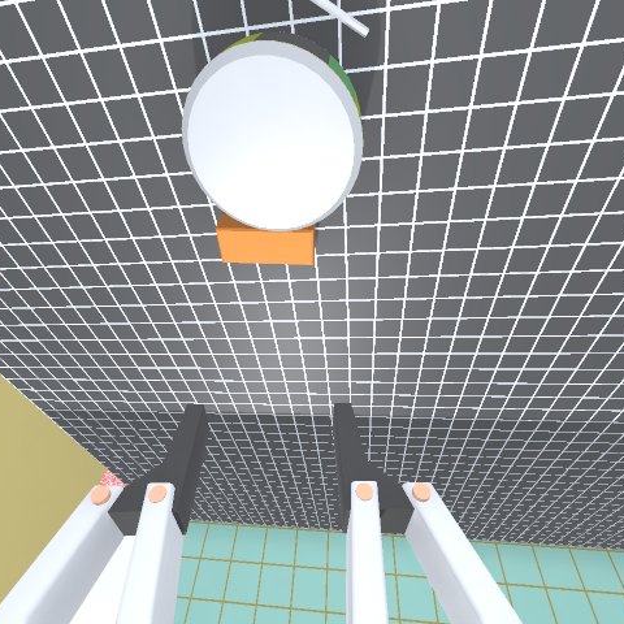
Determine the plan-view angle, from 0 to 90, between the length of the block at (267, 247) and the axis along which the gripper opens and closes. 2°
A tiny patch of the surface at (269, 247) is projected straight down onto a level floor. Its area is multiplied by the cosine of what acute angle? 0°
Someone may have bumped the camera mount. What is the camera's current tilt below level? 46°
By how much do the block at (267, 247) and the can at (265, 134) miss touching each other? 0.6 centimeters
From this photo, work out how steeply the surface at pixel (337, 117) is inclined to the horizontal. 0°
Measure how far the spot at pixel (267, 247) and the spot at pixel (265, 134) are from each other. 7.3 centimeters
